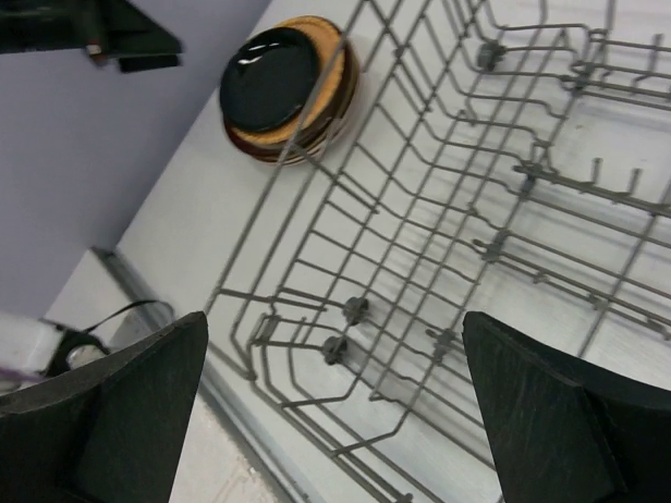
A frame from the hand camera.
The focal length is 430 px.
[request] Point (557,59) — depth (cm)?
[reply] 46.0 cm
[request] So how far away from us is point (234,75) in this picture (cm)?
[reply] 59.1 cm
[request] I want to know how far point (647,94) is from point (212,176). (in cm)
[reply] 57.9 cm
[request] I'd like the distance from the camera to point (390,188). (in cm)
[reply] 53.0 cm
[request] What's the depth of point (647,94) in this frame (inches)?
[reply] 15.7 in
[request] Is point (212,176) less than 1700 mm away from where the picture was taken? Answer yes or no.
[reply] Yes
